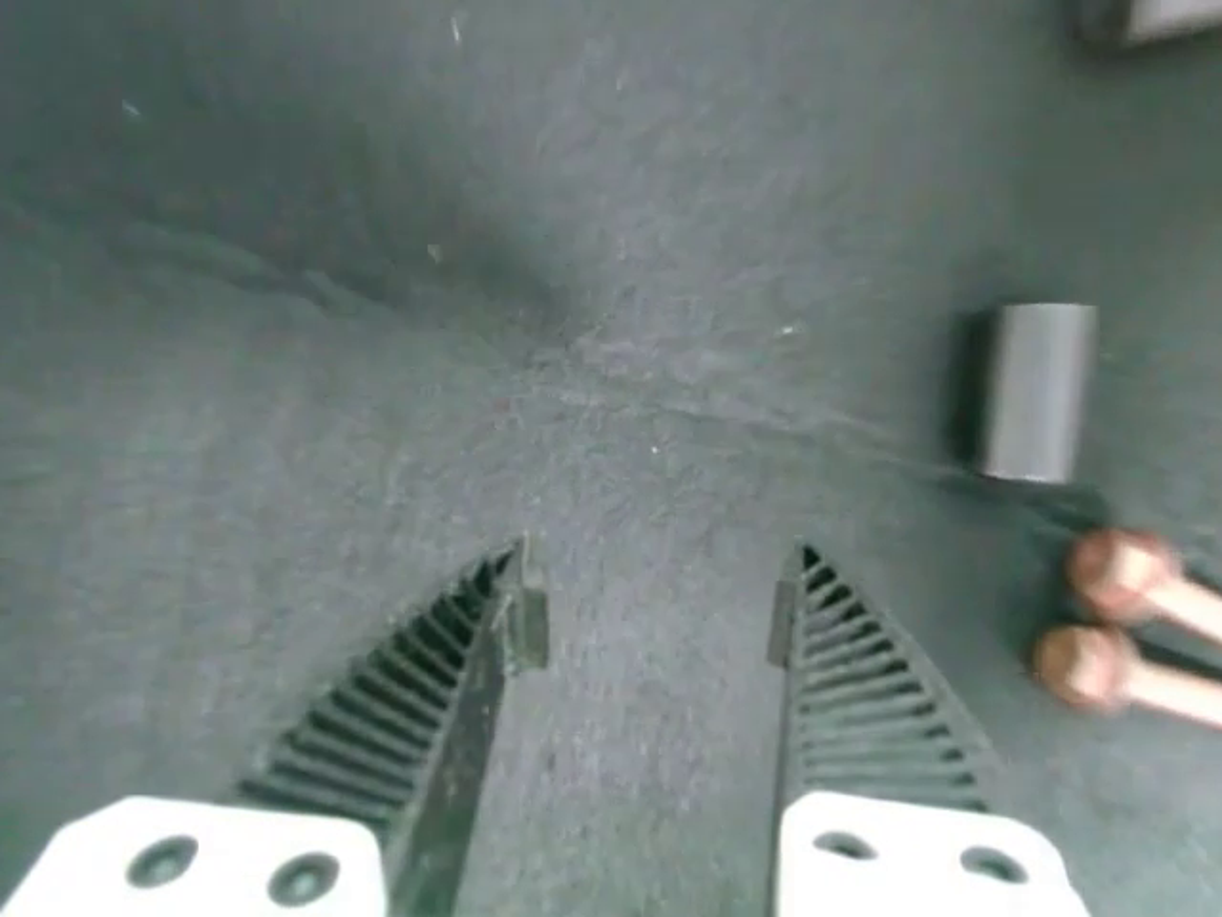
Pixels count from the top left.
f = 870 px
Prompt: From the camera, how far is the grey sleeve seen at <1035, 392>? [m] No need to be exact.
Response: About 0.16 m

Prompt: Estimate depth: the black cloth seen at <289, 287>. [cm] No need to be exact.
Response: About 16 cm

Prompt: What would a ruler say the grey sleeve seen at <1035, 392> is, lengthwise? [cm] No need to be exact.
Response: About 3 cm

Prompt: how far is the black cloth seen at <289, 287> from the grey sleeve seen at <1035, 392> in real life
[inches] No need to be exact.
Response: About 6 in

